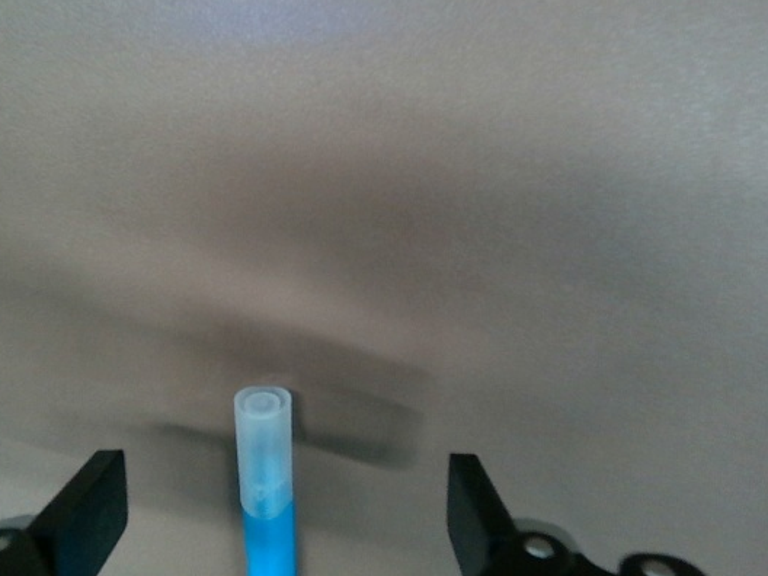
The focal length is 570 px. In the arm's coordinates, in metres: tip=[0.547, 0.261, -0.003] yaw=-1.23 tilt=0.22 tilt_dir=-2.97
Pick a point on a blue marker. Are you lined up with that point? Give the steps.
Blue marker: at (261, 408)
Going straight down, the gripper lands at: (293, 469)
Error right in the image ≈ -0.008 m
Error up in the image ≈ 0.022 m
Image right, in the arm's axes = (cos(yaw), sin(yaw)) = (cos(-1.23), sin(-1.23)) = (0.334, -0.942)
Image up, in the arm's axes = (-sin(yaw), cos(yaw)) = (0.942, 0.334)
Move = error right × image right + error up × image up = -0.008 × (0.334, -0.942) + 0.022 × (0.942, 0.334) = (0.018, 0.015) m
Target = tip + move = (0.547, 0.261) + (0.018, 0.015) = (0.565, 0.276) m
Length of the move = √(0.018² + 0.015²) = 0.023 m
Lined up (within 0.02 m)? 0.023 ≥ 0.02, so no
